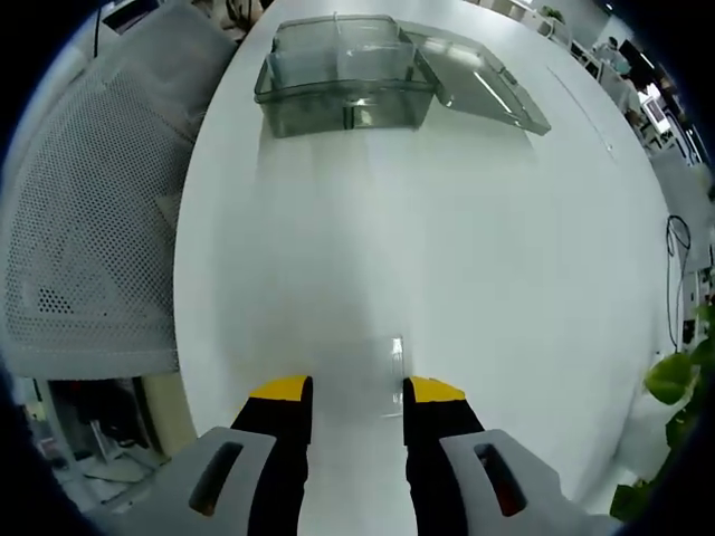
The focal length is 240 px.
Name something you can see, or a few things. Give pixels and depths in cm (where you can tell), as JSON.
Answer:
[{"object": "mesh chair", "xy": [102, 223]}, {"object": "box", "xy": [344, 82], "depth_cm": 10.1}, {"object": "small clear divider", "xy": [393, 366]}]

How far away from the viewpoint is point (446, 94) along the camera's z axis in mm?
112

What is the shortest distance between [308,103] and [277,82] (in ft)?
0.193

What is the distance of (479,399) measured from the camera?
118 mm

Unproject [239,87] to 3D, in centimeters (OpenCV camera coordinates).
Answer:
(-12.2, -19.2, 16.4)

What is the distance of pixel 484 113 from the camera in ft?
0.408

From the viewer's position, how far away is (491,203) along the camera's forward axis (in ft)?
0.464

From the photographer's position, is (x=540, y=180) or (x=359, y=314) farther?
(x=540, y=180)

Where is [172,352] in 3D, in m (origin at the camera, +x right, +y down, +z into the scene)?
(-0.131, 0.055, 0.122)

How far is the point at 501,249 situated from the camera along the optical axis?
135mm

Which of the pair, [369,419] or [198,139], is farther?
[198,139]

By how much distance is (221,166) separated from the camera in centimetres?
14.4

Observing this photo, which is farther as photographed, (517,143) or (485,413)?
(517,143)

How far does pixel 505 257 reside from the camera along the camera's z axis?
5.30 inches

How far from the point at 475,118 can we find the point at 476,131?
1.8 centimetres

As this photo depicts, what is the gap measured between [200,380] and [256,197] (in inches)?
4.98

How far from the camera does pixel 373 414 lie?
11.7 cm

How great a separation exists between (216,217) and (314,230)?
0.236ft
